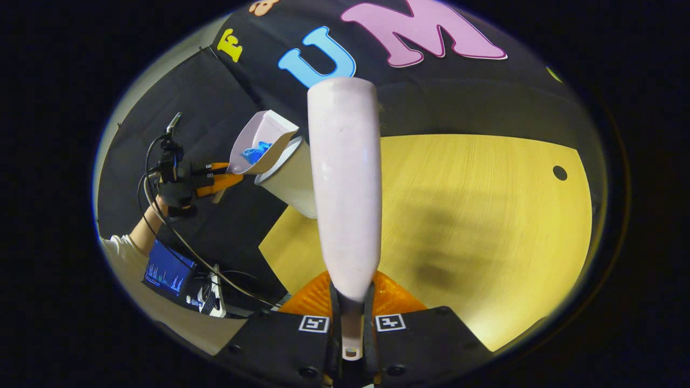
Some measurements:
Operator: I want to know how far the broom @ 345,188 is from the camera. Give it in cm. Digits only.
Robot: 8.4
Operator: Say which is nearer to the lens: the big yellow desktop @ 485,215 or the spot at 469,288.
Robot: spot at 469,288
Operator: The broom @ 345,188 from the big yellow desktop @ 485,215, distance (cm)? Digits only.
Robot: 27.2
